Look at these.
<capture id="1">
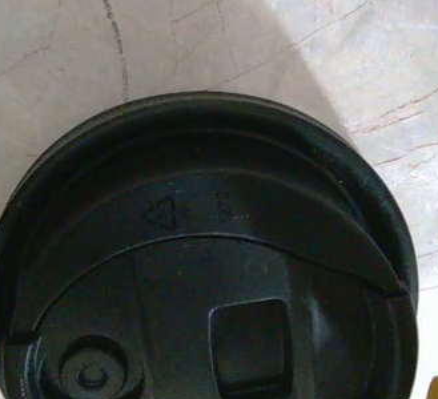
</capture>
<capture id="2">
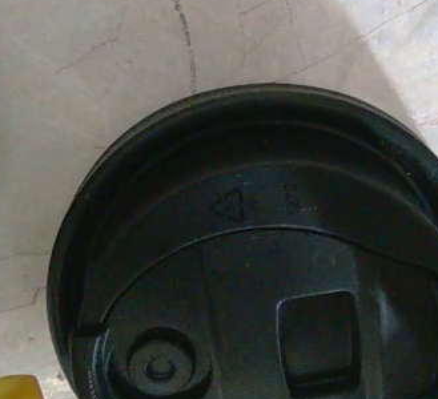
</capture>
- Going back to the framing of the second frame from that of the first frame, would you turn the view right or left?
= left
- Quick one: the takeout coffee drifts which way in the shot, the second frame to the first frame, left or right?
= left
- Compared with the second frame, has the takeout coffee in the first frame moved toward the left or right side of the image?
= left
